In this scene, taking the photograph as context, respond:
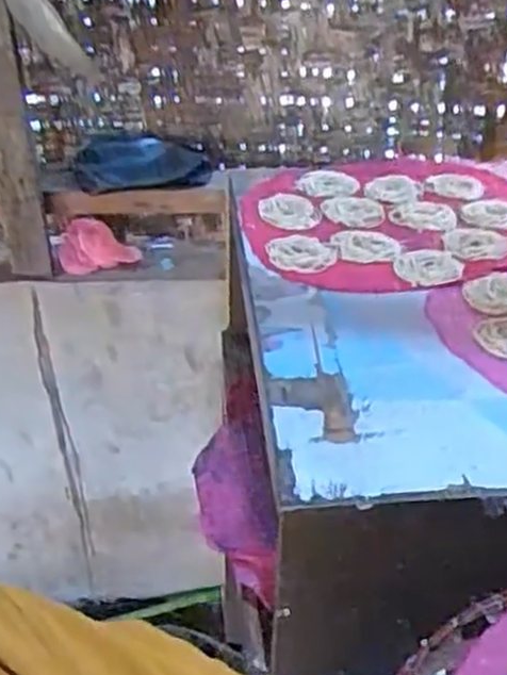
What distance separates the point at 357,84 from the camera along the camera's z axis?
131.8 cm

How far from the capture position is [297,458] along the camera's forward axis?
642 millimetres

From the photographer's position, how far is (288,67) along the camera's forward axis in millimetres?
1308

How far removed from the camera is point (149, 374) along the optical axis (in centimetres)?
139.0

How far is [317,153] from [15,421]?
0.686m

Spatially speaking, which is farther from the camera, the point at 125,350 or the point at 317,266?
the point at 125,350

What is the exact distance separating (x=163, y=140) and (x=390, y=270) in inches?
21.84

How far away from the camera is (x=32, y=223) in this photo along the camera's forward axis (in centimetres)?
125.2

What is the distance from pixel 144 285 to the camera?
4.279 ft

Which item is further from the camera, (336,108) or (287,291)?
(336,108)

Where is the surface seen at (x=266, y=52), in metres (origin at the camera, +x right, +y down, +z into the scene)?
(0.021, -0.426, 1.296)

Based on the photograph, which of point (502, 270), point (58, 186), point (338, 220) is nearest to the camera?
point (502, 270)

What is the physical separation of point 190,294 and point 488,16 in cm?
61.0

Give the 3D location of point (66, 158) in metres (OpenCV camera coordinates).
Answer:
(-0.290, -0.276, 1.328)

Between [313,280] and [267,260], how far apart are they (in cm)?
6.2

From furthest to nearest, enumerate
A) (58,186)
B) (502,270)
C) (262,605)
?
(58,186) → (502,270) → (262,605)

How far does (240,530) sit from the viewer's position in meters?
0.869

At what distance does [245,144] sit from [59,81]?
0.294 m

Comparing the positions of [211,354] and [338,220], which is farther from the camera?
[211,354]

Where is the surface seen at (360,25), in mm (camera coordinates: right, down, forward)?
(161, -464, 1286)

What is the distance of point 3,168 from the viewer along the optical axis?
120.3 cm

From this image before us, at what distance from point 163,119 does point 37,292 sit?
331 millimetres

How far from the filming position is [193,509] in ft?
5.075
